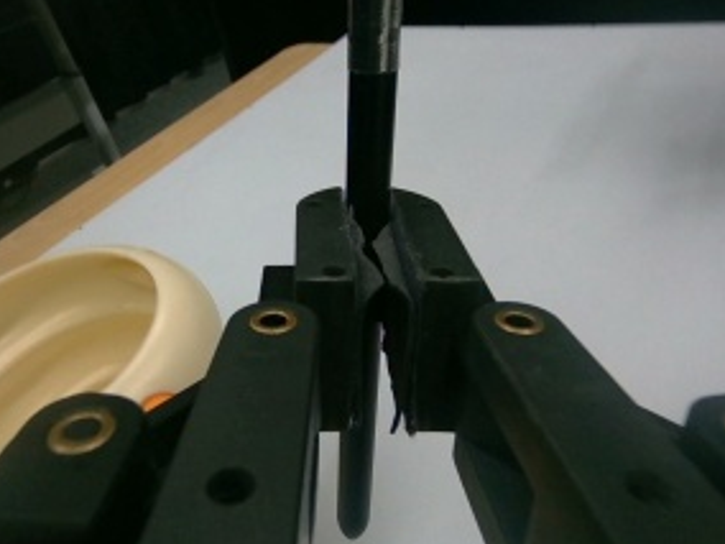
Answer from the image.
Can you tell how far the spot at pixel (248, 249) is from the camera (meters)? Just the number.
0.340
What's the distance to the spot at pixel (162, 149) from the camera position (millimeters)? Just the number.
510
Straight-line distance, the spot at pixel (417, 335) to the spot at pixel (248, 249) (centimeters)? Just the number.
26.9
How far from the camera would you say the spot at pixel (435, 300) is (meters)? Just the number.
0.081
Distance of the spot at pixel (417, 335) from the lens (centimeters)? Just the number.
8.4
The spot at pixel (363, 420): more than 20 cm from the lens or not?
no
